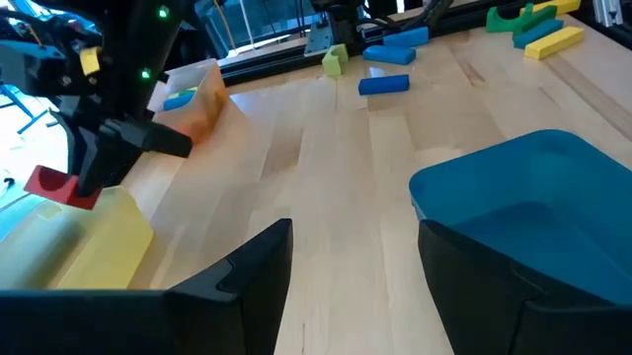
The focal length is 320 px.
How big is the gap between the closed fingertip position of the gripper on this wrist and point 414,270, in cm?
17.3

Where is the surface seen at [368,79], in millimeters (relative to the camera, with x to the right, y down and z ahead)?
(74, -151, 475)

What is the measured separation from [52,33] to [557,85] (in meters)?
0.52

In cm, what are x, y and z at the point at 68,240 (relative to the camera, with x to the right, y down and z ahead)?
(-29.9, 7.1, 37.8)

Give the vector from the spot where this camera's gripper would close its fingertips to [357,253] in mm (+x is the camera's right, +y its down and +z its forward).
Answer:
(25, 46, 175)

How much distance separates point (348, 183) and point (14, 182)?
3.37 m

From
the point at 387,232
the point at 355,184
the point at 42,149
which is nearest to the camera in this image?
the point at 387,232

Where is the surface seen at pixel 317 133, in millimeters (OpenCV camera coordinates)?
(-2, -65, 440)

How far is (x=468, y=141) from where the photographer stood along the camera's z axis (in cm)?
35.1

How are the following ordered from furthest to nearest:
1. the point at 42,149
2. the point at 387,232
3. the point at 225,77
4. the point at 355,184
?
1. the point at 42,149
2. the point at 225,77
3. the point at 355,184
4. the point at 387,232

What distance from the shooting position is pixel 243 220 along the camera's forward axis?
1.158 feet

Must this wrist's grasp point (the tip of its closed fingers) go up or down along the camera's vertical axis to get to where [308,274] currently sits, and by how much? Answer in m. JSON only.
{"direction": "down", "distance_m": 0.064}

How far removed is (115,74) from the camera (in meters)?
0.28

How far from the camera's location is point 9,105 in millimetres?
3123

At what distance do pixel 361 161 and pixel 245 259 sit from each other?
0.31 metres

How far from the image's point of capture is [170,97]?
1.968ft

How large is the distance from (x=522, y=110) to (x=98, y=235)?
466 mm

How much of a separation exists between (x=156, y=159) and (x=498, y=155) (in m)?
0.47

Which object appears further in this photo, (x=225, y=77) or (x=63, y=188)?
(x=225, y=77)

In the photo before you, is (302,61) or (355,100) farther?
(302,61)

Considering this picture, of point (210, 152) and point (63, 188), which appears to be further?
point (210, 152)

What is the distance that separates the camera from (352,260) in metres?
0.28

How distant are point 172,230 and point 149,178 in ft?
0.45

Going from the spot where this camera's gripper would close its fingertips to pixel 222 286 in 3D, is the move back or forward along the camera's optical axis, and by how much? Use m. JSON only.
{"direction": "back", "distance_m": 0.049}

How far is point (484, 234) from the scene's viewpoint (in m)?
0.26

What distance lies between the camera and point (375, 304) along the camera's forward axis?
24.8 cm

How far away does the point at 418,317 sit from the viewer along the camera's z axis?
23.2 cm
